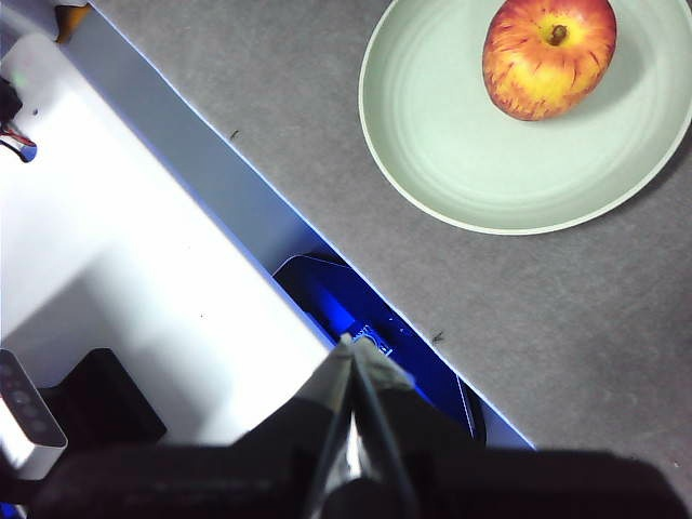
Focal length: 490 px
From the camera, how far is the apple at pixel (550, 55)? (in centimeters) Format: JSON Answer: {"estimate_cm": 25.4}
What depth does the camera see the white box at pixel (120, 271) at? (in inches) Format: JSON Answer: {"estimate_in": 15.3}
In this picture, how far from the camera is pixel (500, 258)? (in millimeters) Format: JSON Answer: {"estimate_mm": 310}
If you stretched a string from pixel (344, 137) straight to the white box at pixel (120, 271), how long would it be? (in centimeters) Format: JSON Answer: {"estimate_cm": 20.7}
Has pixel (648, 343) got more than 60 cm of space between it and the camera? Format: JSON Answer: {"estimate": false}
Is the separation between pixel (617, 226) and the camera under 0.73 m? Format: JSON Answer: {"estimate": true}
